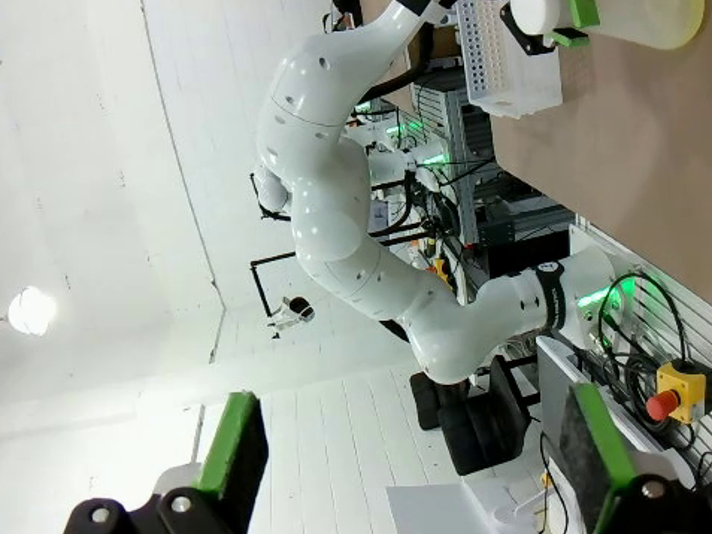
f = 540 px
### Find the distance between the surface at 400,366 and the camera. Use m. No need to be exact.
3.9 m

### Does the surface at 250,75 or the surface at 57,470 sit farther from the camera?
the surface at 250,75

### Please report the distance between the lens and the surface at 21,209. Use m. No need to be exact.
4.3 m

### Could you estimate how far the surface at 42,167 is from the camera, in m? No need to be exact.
4.2 m

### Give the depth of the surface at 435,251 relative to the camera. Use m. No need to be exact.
2.4 m

